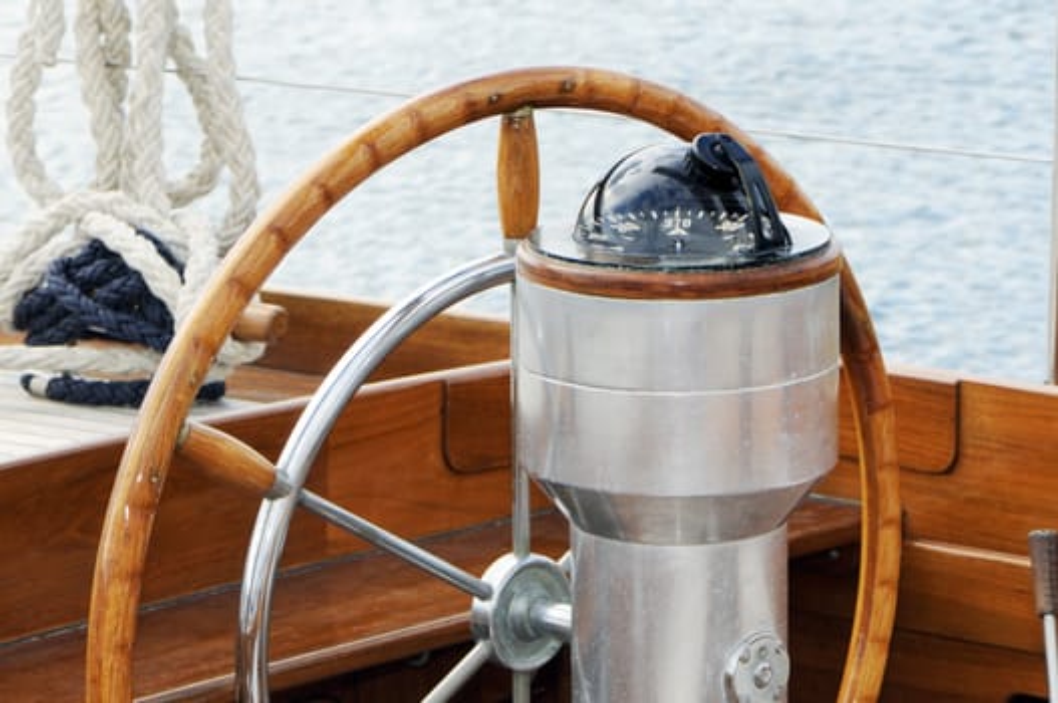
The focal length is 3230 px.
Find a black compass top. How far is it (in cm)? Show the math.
Location: (681, 213)
Opposite edges: (539, 238), (828, 236)
Size in the image = sqrt((828 - 539)^2 + (238 - 236)^2) = 289 px
True size ≈ 19.4 cm
Distance = focal length * true size / size in the image = 3230 * 19.4 / 289 = 216.8 cm
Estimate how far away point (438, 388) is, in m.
3.102
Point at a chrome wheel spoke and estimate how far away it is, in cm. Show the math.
Location: (394, 545)
Opposite edges: (298, 495), (490, 595)
Size in the image = sqrt((490 - 298)^2 + (595 - 495)^2) = 216 px
True size ≈ 15.6 cm
Distance = focal length * true size / size in the image = 3230 * 15.6 / 216 = 233.3 cm
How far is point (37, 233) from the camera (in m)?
3.423
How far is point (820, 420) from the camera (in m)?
2.146
